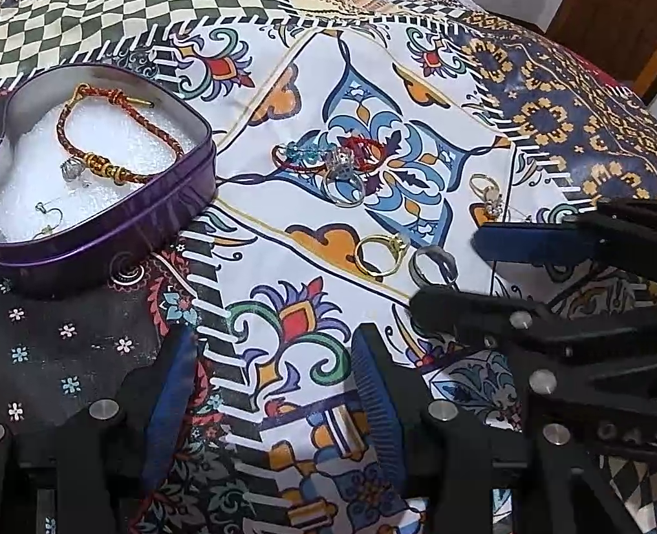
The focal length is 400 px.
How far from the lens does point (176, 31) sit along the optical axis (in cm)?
18.1

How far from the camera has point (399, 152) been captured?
208 mm

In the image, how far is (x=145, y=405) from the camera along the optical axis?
0.08 m

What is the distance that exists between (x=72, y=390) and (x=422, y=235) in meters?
0.15

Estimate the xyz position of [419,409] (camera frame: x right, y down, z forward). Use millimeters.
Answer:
(21, 32, 84)

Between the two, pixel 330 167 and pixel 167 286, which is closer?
pixel 167 286

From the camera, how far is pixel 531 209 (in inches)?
7.83

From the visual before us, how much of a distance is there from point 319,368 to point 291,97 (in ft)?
0.45

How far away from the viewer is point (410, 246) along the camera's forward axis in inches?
6.86

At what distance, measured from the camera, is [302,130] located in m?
0.19

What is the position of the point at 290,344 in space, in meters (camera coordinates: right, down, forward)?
(-0.013, 0.027, 0.139)

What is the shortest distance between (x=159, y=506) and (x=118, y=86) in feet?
0.55

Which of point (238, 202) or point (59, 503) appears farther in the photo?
point (238, 202)

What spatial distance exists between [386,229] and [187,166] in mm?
90

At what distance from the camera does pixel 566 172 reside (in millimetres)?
198

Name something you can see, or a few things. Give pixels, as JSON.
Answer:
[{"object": "braided bracelet", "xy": [119, 140]}]

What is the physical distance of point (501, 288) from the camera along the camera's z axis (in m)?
0.18

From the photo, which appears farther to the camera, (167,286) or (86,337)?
(167,286)
